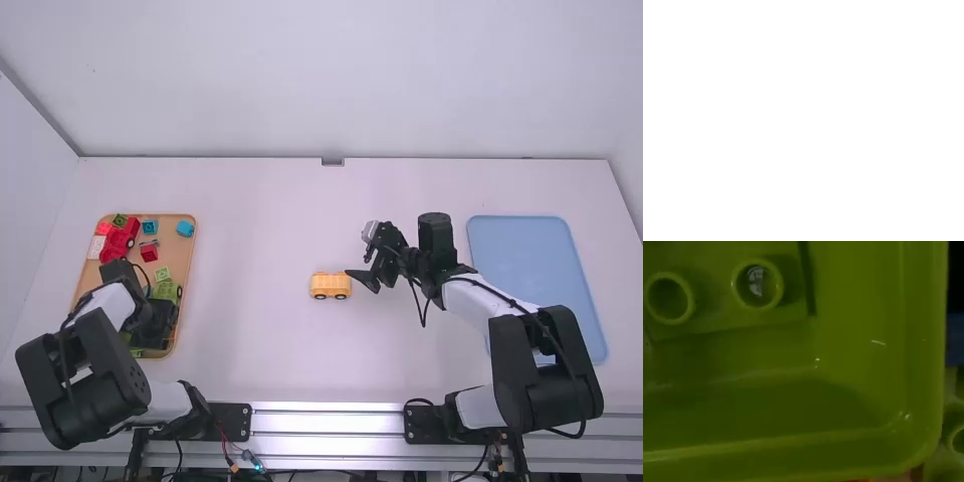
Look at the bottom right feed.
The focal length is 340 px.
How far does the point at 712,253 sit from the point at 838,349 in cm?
2.8

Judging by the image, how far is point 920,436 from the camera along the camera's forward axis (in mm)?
46

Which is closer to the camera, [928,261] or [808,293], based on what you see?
[928,261]

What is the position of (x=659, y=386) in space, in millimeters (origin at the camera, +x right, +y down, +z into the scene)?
(-29, 5, 68)

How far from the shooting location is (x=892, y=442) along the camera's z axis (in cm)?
4.9

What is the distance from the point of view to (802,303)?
0.064m

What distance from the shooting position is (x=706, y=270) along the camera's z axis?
0.064m

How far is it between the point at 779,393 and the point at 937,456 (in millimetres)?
37

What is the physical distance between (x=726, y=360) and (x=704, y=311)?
0.010 meters

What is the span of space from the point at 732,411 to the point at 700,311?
1.9 centimetres

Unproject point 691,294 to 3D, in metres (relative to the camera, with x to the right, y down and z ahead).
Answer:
(-0.020, -0.012, 0.062)

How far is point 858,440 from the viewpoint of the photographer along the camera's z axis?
0.050 metres

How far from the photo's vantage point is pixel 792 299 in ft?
0.211

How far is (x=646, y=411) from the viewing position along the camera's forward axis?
0.063 meters

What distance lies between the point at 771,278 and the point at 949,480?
5.6cm

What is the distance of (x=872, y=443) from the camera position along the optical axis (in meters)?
0.049

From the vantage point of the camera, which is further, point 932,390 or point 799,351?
point 799,351

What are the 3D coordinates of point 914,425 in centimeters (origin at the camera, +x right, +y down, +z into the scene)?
(1.5, 0.9, 4.7)

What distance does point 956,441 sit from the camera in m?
0.070

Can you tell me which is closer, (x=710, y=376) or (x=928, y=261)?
(x=928, y=261)
